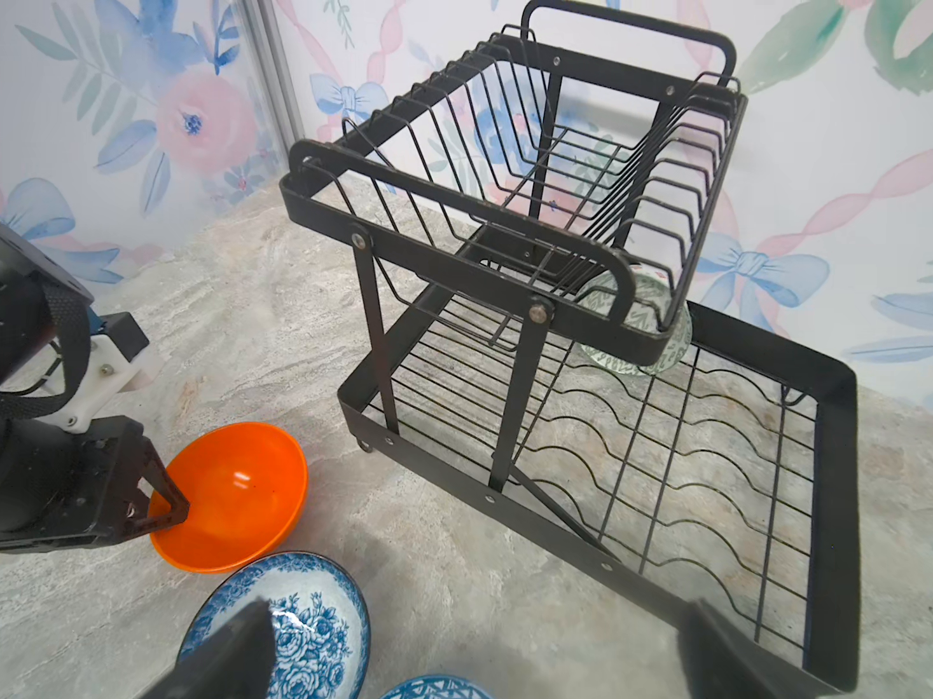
### With columns numbered from the left edge, is the column shift that would bring the blue-floral bowl seen at (320,621) to the centre negative or positive?
A. positive
B. negative
A.

### If you swept your gaze across the photo from one side edge to the other, which edge, right or left, should you start from to reach the orange bowl seen at (240,472) as early as possible?
A. right
B. left
B.

### Pushing the orange bowl seen at (240,472) from its right side in the image, would it travel toward the edge or the middle of the photo?
A. the middle
B. the edge
B.

